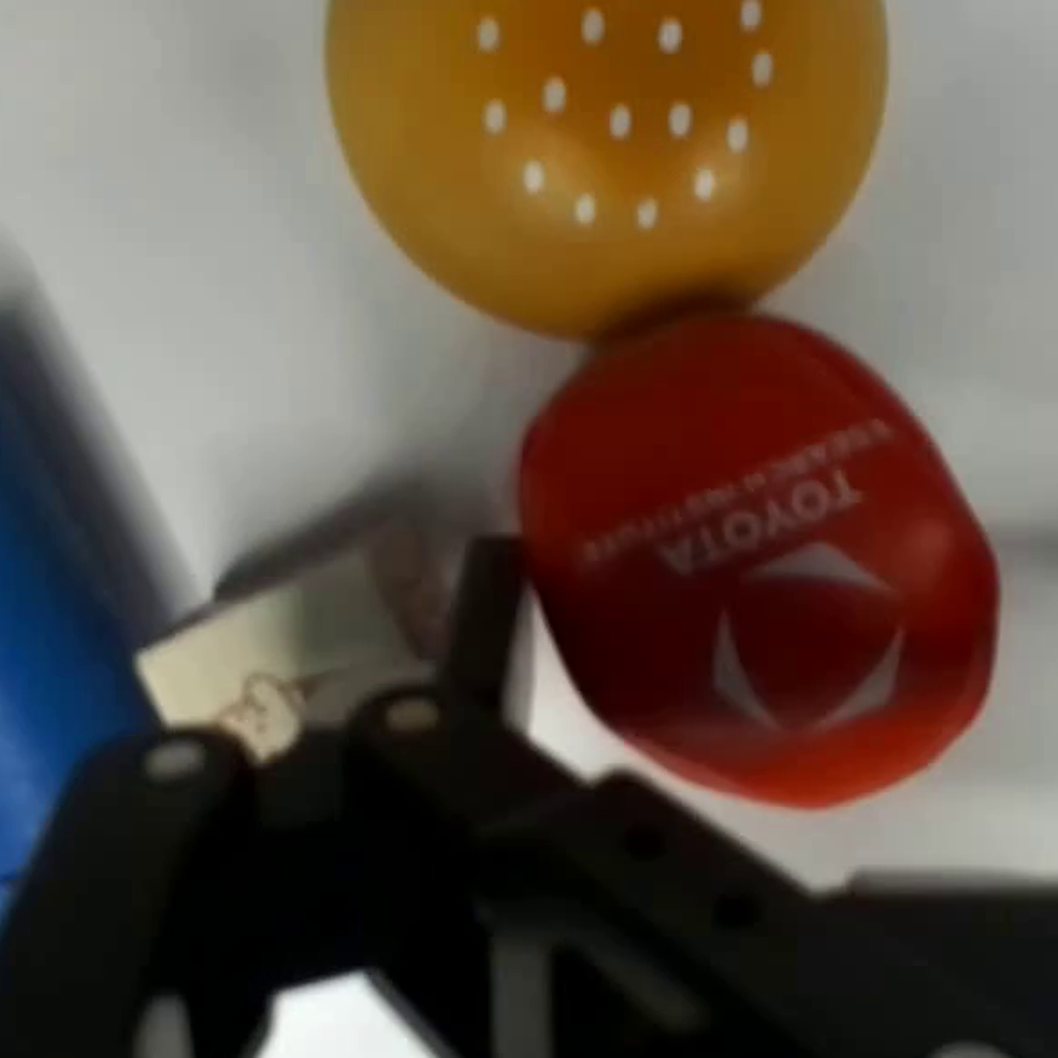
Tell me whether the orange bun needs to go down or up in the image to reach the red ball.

down

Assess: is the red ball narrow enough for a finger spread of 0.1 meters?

yes

